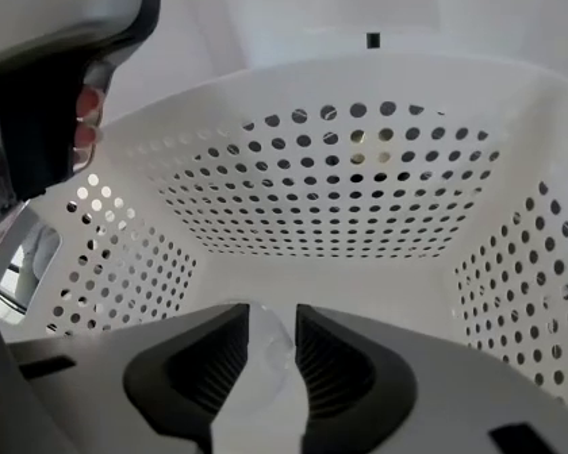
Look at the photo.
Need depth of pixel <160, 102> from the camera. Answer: Pixel <160, 102> is at a depth of 10.8 cm.
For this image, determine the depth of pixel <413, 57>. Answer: The z-distance from the camera to pixel <413, 57> is 7.1 cm.
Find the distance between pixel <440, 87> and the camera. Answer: The depth of pixel <440, 87> is 7.9 cm.
